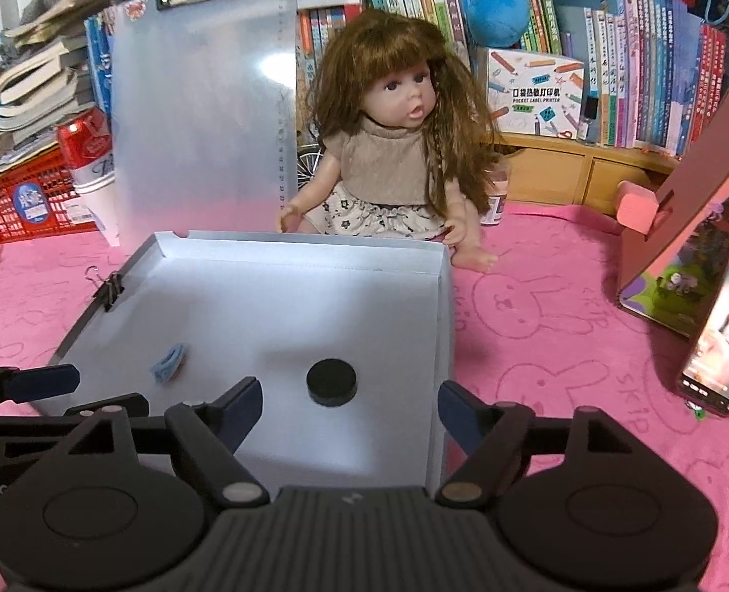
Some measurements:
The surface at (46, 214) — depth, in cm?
Looks like 43.5 cm.
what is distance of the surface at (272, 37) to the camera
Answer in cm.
31.7 cm from the camera.
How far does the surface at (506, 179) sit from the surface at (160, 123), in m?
approx 0.381 m
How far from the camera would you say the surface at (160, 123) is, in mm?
Close to 345 mm.
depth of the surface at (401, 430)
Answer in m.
Close to 0.225 m.
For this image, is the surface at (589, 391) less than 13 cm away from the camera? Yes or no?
no
